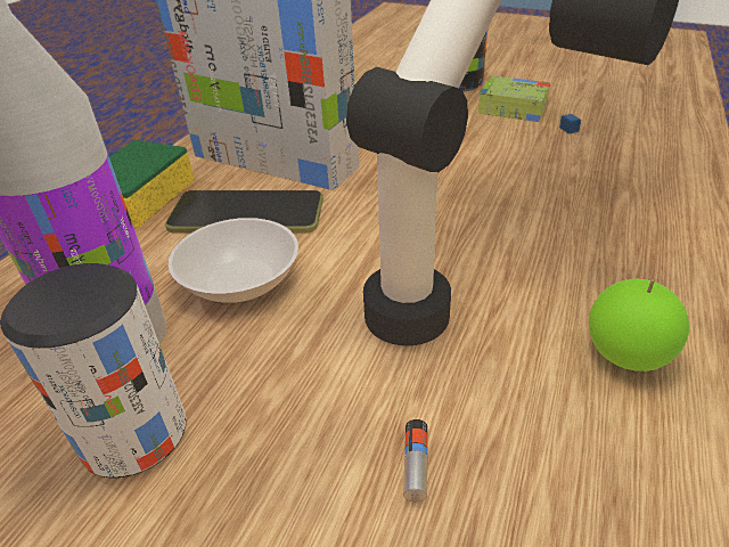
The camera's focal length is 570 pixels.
Next, the distance between the phone located at (246, 204) and the can located at (97, 366). A rough figure will do.
Answer: about 0.32 m
Okay, the box located at (514, 98) versus the can located at (97, 366): which one's closer to the camera?
Answer: the can
Work out how far the point at (644, 113) is from the camera's viewpoint. A rough figure will do.
Answer: about 0.77 m
